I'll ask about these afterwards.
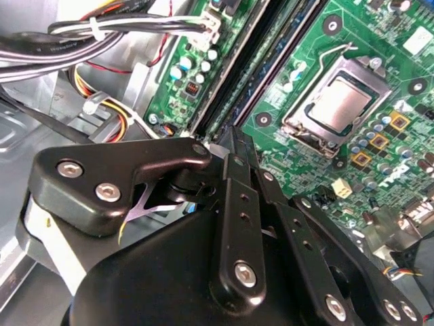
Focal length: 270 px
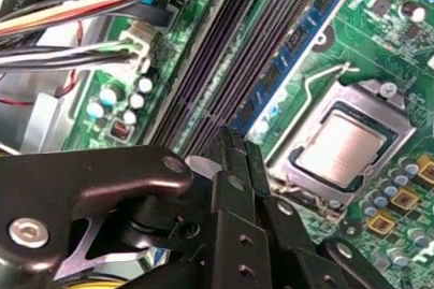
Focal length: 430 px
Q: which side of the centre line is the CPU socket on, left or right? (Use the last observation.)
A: right
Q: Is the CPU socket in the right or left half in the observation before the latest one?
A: right
